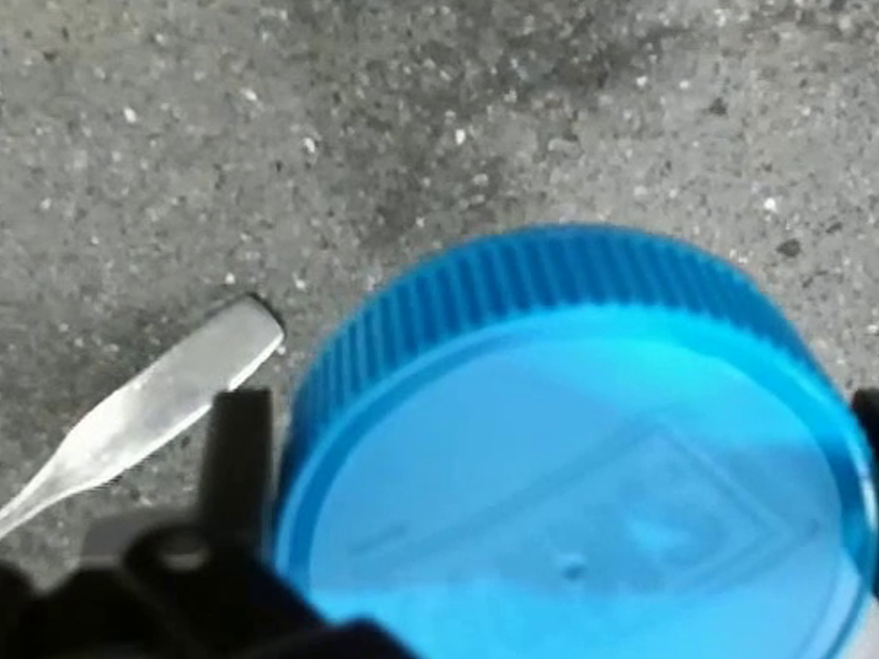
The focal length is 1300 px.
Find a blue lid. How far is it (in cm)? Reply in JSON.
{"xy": [576, 471], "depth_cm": 14.8}
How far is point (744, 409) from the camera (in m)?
0.144
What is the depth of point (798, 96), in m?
0.247
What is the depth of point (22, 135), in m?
0.255
